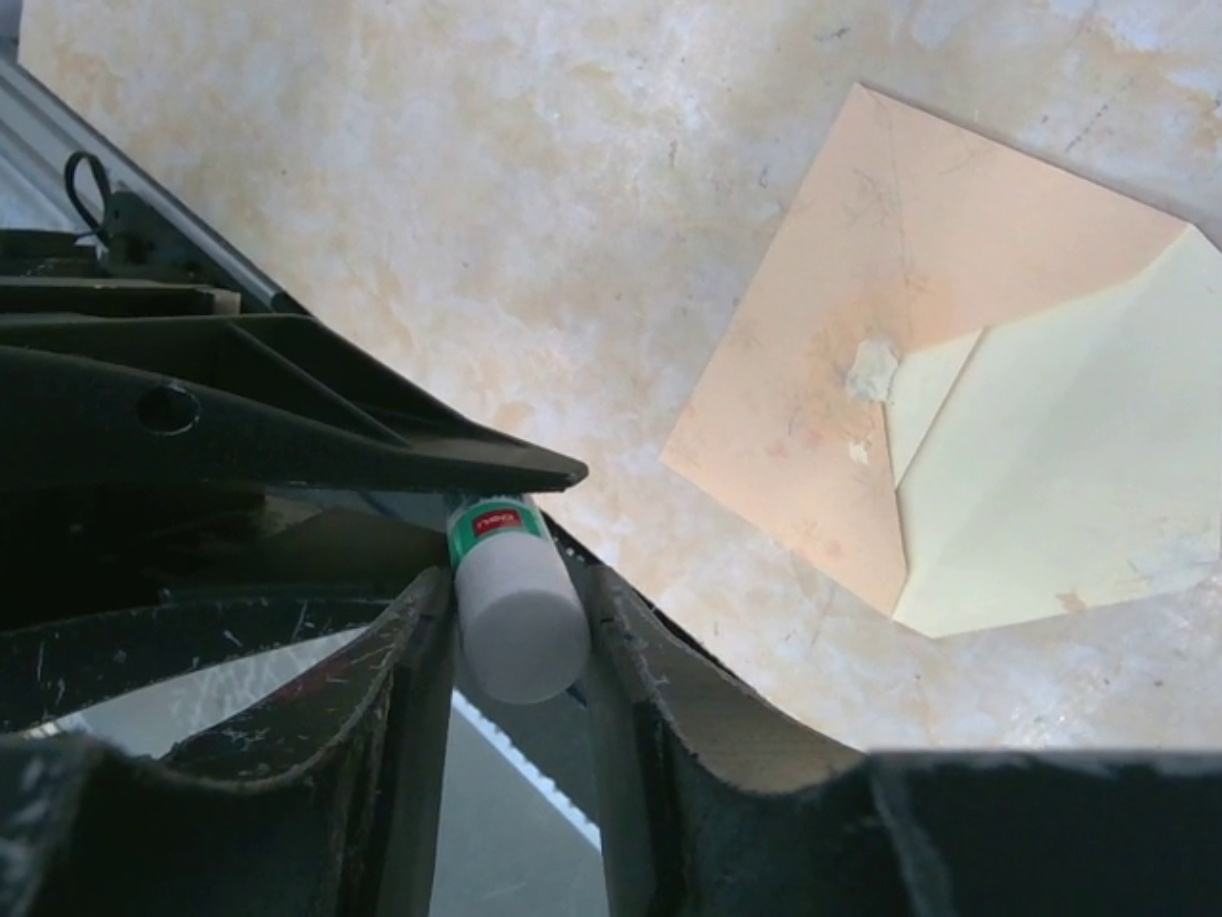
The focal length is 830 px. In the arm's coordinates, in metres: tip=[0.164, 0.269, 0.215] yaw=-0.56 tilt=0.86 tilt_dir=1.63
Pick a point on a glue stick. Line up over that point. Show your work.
Glue stick: at (526, 631)
Going straight down, the gripper lands at: (821, 429)
Gap right in the image: about 0.014 m, ignoring height (the point only appears left of the landing spot because of the viewpoint)
Gap up in the image: about 0.000 m
Image right, in the arm's axes = (cos(yaw), sin(yaw)) = (cos(-0.56), sin(-0.56)) = (0.847, -0.531)
Image up, in the arm's axes = (-sin(yaw), cos(yaw)) = (0.531, 0.847)
Move = gap right * image right + gap up * image up = 0.014 * (0.847, -0.531) + 0.000 * (0.531, 0.847) = (0.012, -0.007) m
New position = tip + move = (0.164, 0.269) + (0.012, -0.007) = (0.176, 0.262) m
Distance to move = sqrt(0.012^2 + (-0.007)^2) = 0.014 m
Lined up to begin with (within 0.02 m)? 0.014 < 0.02, so yes
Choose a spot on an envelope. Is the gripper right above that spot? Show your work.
Envelope: at (953, 415)
Going straight down, the gripper lands at: (821, 429)
Gap right in the image: about 0.044 m
Gap up in the image: about 0.010 m
Image right, in the arm's axes = (cos(yaw), sin(yaw)) = (cos(-0.56), sin(-0.56)) = (0.847, -0.531)
Image up, in the arm's axes = (-sin(yaw), cos(yaw)) = (0.531, 0.847)
Move = gap right * image right + gap up * image up = 0.044 * (0.847, -0.531) + 0.010 * (0.531, 0.847) = (0.043, -0.015) m
New position = tip + move = (0.164, 0.269) + (0.043, -0.015) = (0.207, 0.254) m
Distance to move = sqrt(0.043^2 + (-0.015)^2) = 0.046 m
Lined up (within 0.02 m)? 0.046 >= 0.02, so no
